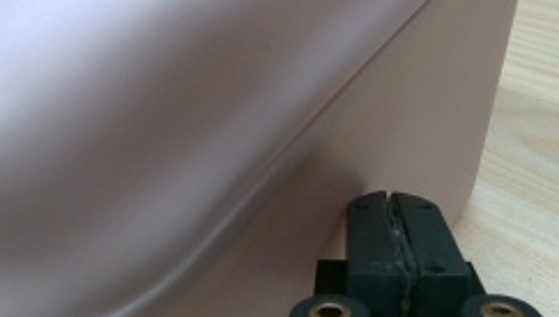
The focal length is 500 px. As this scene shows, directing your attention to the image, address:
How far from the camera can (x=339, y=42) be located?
7.8 cm

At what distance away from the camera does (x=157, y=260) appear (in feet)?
0.234

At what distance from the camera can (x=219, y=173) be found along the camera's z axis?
7.4 centimetres

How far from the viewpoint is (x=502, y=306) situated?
68 millimetres

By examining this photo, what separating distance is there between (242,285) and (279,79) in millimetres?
36

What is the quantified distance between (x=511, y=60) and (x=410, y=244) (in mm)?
213

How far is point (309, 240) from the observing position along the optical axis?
9.6cm

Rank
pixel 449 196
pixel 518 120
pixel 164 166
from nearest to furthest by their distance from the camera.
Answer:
pixel 164 166, pixel 449 196, pixel 518 120

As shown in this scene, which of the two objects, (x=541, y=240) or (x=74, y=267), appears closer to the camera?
(x=74, y=267)

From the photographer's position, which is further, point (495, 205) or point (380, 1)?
point (495, 205)

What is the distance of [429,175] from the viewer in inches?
6.07

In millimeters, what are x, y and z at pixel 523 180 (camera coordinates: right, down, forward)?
(107, 9, 207)

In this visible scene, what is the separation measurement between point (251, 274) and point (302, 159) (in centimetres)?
2.2

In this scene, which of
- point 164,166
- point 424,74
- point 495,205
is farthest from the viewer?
point 495,205

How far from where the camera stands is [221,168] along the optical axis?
0.244 feet

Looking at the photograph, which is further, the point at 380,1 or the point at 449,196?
the point at 449,196

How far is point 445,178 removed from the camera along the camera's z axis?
16.5 cm

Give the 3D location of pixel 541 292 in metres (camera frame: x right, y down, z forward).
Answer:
(0.098, 0.050, 0.172)

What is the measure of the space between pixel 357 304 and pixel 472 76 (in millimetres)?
91

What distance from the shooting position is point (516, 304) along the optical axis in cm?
6.8

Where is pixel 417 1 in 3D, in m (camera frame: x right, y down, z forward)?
(0.023, -0.026, 0.083)
